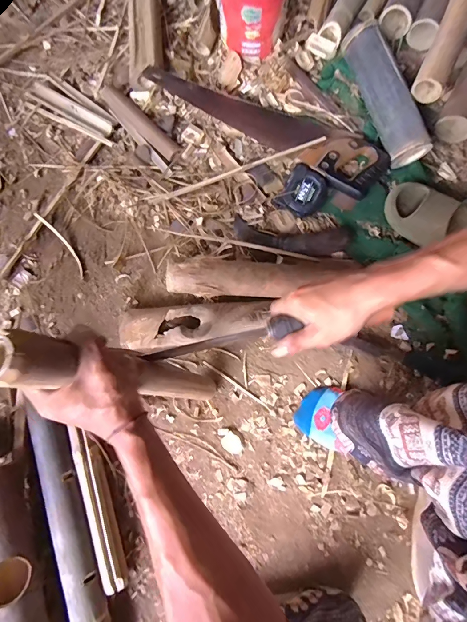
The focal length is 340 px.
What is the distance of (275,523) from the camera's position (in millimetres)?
563

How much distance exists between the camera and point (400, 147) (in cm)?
64.2

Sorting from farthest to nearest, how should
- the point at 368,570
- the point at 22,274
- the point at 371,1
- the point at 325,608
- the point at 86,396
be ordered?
1. the point at 371,1
2. the point at 22,274
3. the point at 368,570
4. the point at 325,608
5. the point at 86,396

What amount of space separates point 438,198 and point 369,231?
5.15 inches

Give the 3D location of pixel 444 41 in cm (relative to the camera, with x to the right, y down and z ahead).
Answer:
(38.9, -49.8, 63.4)

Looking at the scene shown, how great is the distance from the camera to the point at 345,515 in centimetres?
56.4

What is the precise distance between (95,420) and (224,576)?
162mm

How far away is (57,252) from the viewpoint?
2.144 ft

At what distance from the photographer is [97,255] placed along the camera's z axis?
653 mm

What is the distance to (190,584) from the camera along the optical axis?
0.253 m

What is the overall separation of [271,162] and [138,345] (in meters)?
0.439

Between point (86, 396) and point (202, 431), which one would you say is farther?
point (202, 431)

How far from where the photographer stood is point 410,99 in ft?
2.043

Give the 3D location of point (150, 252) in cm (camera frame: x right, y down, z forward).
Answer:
(-15.9, -11.2, 65.2)

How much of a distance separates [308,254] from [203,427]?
0.365 m

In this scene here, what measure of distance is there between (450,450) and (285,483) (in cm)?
41.3

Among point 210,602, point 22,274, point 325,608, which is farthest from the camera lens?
point 22,274

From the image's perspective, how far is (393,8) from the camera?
2.274 feet

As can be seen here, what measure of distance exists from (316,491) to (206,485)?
7.19 inches

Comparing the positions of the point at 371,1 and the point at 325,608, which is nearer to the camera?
the point at 325,608

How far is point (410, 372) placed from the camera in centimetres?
61.4

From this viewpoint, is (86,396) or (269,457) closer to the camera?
(86,396)

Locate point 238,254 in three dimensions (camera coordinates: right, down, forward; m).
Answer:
(0.008, -0.105, 0.641)
